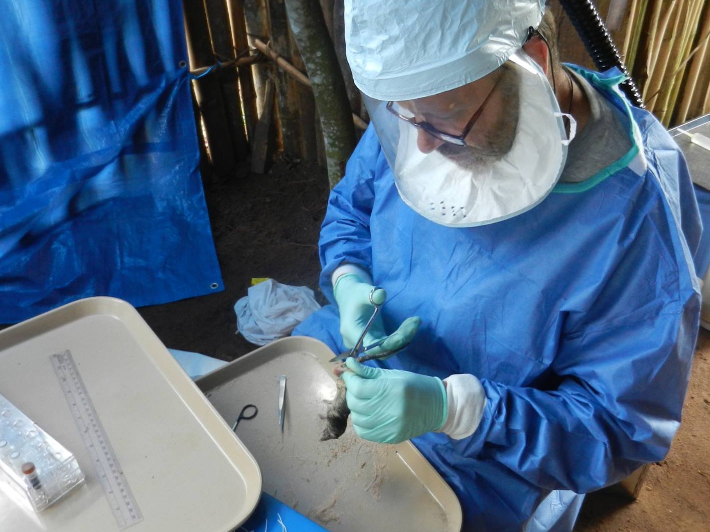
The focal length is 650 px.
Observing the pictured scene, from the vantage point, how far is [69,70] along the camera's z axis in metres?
3.11

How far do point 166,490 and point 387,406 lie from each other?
1.61ft

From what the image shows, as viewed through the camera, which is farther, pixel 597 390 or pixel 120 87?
pixel 120 87

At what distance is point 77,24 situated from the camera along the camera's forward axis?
3035 millimetres

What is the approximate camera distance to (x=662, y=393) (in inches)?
58.8

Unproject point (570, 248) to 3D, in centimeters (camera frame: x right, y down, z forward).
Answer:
(50, -4, 149)

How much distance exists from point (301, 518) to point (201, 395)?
0.36m

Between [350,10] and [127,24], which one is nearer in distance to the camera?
[350,10]

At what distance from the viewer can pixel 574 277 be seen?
151 centimetres

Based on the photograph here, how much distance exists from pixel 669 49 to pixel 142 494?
3585 mm

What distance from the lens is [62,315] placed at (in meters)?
1.69

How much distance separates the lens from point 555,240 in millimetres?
1517

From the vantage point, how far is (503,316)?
5.25ft

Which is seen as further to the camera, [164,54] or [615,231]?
[164,54]

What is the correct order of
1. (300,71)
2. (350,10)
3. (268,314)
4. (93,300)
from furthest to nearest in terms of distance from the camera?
(300,71), (268,314), (93,300), (350,10)

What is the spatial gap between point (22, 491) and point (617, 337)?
131 cm

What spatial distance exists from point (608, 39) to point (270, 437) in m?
1.54

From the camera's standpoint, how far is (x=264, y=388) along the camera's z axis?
5.68 ft

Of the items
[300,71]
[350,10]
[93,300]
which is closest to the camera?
[350,10]

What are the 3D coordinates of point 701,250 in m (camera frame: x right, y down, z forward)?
(1.79, -0.08, 3.25)

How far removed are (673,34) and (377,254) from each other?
8.73 feet

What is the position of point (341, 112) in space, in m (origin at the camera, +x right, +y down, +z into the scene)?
(-0.06, -0.72, 3.08)

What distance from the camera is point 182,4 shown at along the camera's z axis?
338 cm
